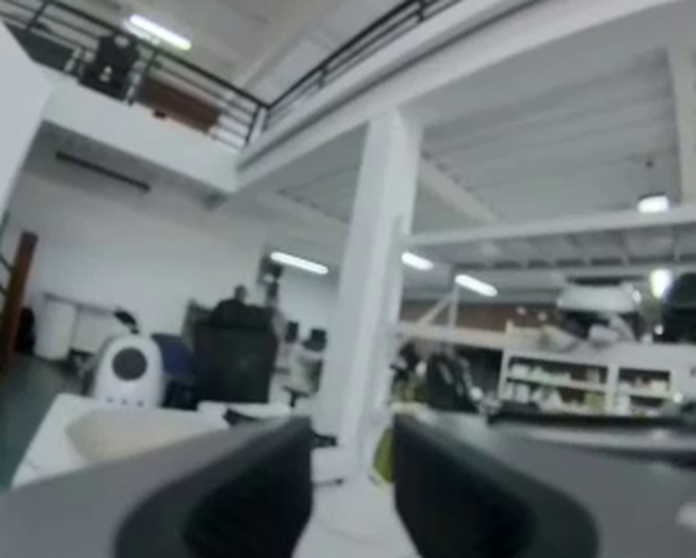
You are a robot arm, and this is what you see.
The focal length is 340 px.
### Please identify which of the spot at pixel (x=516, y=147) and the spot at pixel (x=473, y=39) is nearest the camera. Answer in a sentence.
In the depth comparison of the spot at pixel (x=516, y=147) and the spot at pixel (x=473, y=39), the closer one is the spot at pixel (x=473, y=39).

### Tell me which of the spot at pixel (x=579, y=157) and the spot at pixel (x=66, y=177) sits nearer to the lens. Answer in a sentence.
Of the two, the spot at pixel (x=579, y=157) and the spot at pixel (x=66, y=177), the one nearest the camera is the spot at pixel (x=579, y=157).

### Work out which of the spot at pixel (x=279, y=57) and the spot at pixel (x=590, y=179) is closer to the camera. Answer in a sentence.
Looking at the spot at pixel (x=279, y=57) and the spot at pixel (x=590, y=179), the camera sits closer to the spot at pixel (x=590, y=179).

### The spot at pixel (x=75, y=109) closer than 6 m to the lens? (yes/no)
yes

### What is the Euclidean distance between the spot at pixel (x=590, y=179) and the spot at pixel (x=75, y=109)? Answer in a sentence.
Going straight from the spot at pixel (x=590, y=179) to the spot at pixel (x=75, y=109) covers 4.71 m.

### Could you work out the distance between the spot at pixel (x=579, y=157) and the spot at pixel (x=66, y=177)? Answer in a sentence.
distance from the spot at pixel (x=579, y=157) to the spot at pixel (x=66, y=177) is roughly 5.32 m

